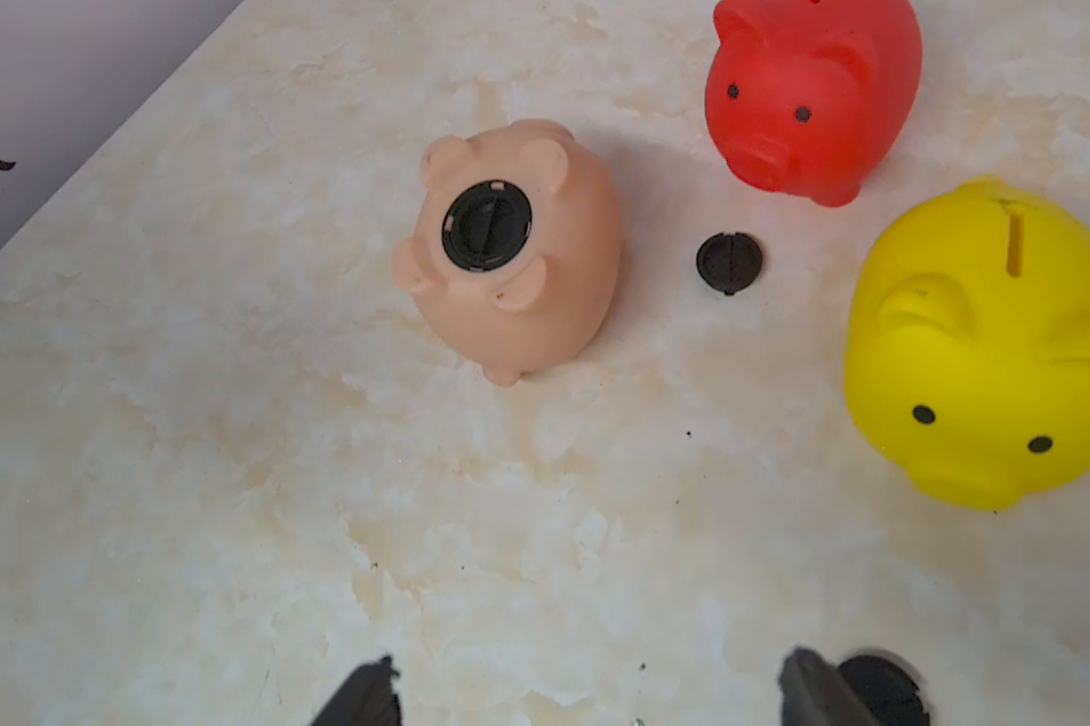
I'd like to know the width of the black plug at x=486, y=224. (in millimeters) About 42 millimeters.
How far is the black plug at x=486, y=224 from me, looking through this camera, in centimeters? The depth is 33.2 centimeters.
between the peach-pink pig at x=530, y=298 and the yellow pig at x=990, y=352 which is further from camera The peach-pink pig, I'd say.
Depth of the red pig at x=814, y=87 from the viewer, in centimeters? About 33.5 centimeters from the camera.
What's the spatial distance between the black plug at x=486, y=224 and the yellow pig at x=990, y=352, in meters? Best guess: 0.209 meters.
